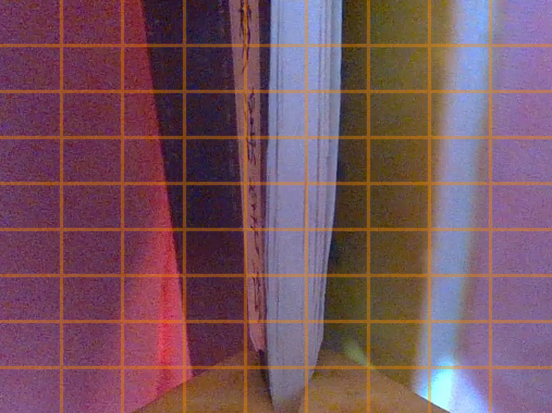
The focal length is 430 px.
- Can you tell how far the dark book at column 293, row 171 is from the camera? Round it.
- 6 cm
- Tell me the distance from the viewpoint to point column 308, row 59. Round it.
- 6 cm
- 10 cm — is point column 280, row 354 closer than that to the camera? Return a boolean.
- true
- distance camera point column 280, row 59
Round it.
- 6 cm
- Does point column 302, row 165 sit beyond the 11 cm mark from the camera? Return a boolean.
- false
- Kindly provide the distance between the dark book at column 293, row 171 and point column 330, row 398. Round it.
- 4 cm
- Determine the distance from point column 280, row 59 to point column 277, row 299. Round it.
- 4 cm
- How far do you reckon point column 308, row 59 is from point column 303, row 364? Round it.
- 5 cm
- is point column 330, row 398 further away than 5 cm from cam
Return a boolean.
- true
